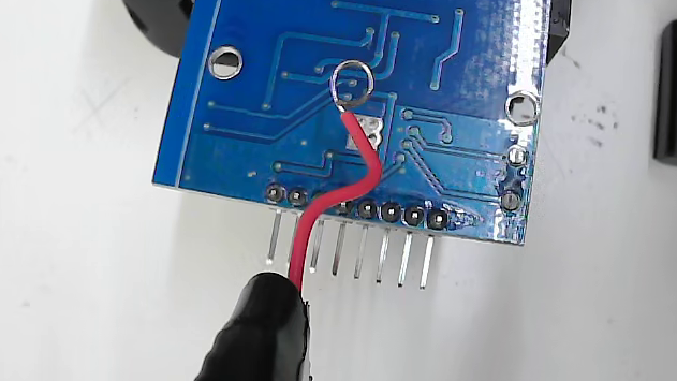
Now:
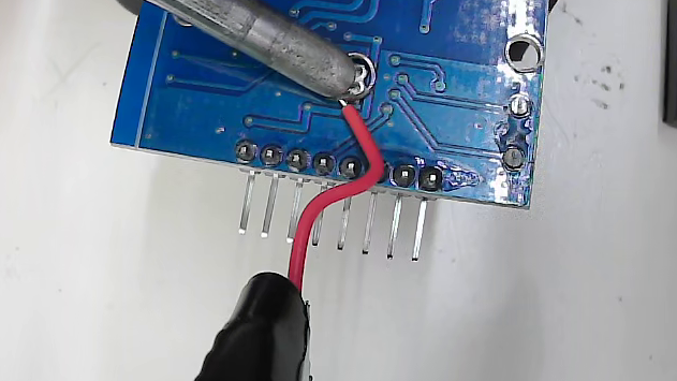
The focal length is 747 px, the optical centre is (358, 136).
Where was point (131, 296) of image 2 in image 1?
[160, 314]
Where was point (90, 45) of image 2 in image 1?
[122, 79]
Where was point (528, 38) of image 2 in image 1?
[526, 94]
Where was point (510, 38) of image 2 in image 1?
[510, 94]
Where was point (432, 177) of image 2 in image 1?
[439, 218]
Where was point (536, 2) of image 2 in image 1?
[535, 62]
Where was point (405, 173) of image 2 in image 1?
[414, 214]
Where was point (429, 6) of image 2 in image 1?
[439, 66]
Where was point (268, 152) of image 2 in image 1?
[295, 195]
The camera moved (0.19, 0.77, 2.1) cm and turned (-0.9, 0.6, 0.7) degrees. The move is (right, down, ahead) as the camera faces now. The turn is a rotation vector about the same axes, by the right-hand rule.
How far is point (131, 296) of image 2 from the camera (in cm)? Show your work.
Same point in image 1: (160, 314)
Lens distortion: too large to triangulate
Depth ≈ 22.4 cm
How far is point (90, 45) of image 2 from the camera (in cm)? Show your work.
Same point in image 1: (122, 79)
Lens distortion: too large to triangulate
Depth ≈ 24.2 cm
